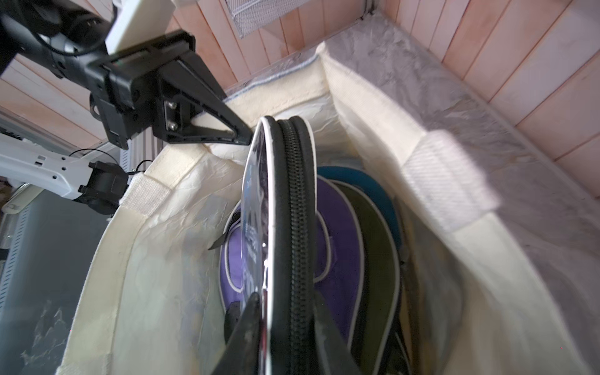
Along the viewing direction, how far away is the spot at pixel (x=121, y=321)? Tell me briefly. -> Somewhere near 19.3 centimetres.
How far is the spot at pixel (x=121, y=321) away from the spot at pixel (x=117, y=129)? Tell me briefly. -> Estimated: 16.1 centimetres.
Which of the spot at pixel (x=437, y=67) or the spot at pixel (x=117, y=129) is the shorter distance from the camera? Answer in a sentence. -> The spot at pixel (x=117, y=129) is nearer the lens.
Compute the depth of the spot at pixel (x=227, y=228) in camera coordinates. Answer in a sentence. -> It's 27.6 centimetres away.
distance from camera to the spot at pixel (x=509, y=97)? Tell me briefly. -> 38.8 centimetres from the camera.
Give me the range from the camera to the spot at pixel (x=284, y=98). Tell me briefly. -> About 16.5 centimetres.
